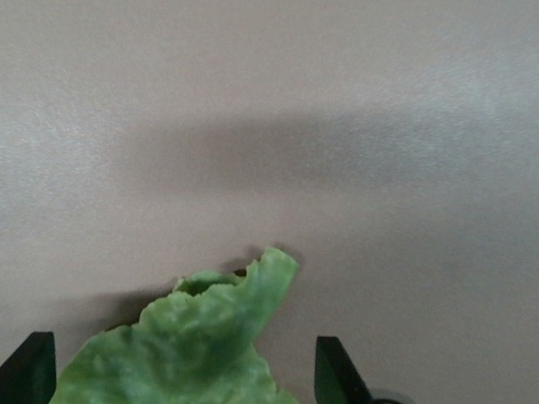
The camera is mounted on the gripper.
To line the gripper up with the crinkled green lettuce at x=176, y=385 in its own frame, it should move 5 millimetres left and 20 millimetres down.
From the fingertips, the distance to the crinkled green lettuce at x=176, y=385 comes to 27 millimetres.
